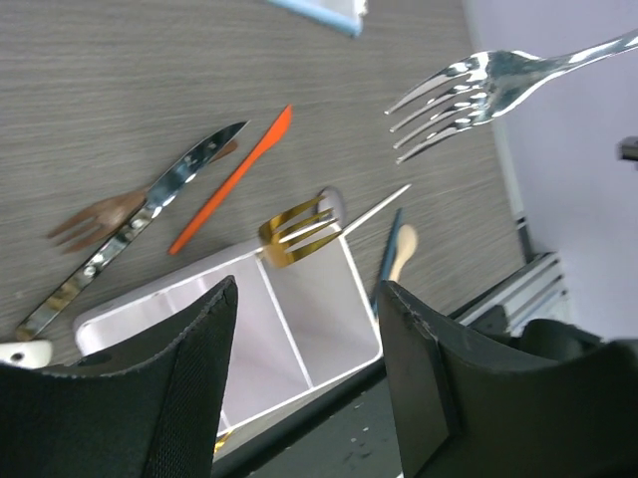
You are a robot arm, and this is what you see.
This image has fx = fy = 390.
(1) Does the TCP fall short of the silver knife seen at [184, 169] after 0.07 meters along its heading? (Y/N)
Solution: Y
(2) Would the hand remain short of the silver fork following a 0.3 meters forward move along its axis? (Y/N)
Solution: N
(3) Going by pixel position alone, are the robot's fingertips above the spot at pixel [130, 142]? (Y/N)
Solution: N
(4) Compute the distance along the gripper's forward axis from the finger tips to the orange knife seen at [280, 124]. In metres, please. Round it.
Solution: around 0.25 meters
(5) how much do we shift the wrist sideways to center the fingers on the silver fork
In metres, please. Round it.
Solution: 0.12 meters to the right
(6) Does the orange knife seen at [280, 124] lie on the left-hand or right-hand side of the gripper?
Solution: left
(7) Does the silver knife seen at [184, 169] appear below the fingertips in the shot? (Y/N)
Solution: N
